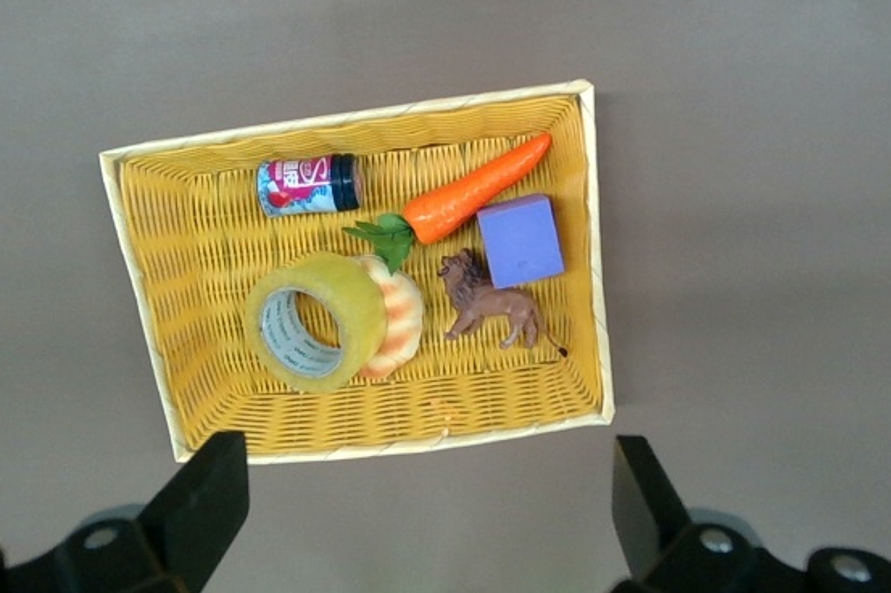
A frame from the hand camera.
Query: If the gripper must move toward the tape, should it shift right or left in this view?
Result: left
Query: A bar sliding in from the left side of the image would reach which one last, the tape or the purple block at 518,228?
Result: the purple block
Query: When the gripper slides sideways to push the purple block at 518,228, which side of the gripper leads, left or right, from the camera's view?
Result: right
